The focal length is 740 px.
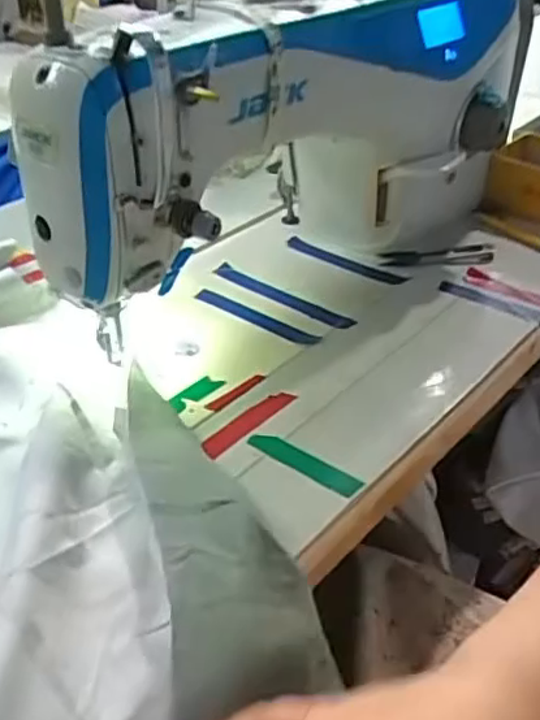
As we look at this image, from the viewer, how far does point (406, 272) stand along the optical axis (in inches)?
26.13

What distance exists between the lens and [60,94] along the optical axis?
0.410 meters

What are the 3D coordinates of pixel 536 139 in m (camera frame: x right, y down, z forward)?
(0.262, -0.216, 0.755)

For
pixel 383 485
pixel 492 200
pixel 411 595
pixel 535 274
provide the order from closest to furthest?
pixel 383 485 < pixel 411 595 < pixel 535 274 < pixel 492 200

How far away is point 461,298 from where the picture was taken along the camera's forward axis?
627mm

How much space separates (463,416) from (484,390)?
0.094 feet

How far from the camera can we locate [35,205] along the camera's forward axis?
0.457m

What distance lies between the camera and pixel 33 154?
0.435 m

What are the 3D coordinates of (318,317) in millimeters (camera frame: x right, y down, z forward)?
(39, -34, 606)

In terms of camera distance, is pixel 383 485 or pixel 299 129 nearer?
pixel 383 485

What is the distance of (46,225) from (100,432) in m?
0.134

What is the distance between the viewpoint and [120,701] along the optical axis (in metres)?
0.332

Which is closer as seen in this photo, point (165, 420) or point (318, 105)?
point (165, 420)

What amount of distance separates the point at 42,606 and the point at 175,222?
0.240 meters

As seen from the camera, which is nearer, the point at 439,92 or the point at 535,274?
the point at 439,92

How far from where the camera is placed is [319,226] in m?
0.780

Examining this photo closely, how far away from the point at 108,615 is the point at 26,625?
0.045m

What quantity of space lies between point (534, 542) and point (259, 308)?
37.0cm

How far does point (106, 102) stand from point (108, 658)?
292 mm

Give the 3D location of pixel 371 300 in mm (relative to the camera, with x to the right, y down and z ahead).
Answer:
(84, -49, 627)

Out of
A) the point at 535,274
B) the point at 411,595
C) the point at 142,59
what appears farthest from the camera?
the point at 535,274

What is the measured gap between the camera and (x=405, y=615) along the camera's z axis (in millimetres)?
576

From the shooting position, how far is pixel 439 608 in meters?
0.581
